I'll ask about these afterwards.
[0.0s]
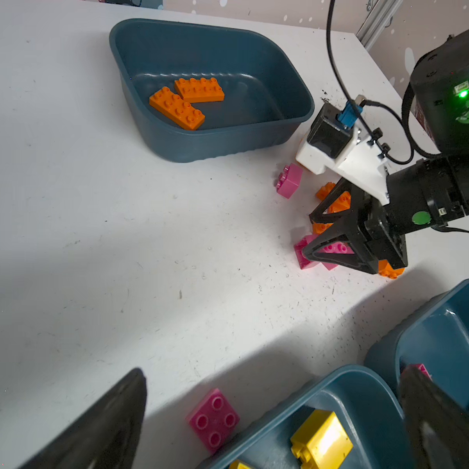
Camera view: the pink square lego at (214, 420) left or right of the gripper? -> Aligning the TCP with the pink square lego at (214, 420) requires a shift to the left.
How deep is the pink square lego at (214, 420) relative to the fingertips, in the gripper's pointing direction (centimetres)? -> The approach-axis offset between the TCP and the pink square lego at (214, 420) is 6.7 cm.
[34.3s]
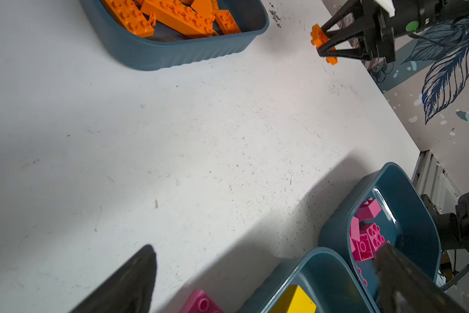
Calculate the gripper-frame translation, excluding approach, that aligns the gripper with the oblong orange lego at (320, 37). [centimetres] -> Before approaching the oblong orange lego at (320, 37), the arm must first move 8.9 cm right and 4.0 cm up.
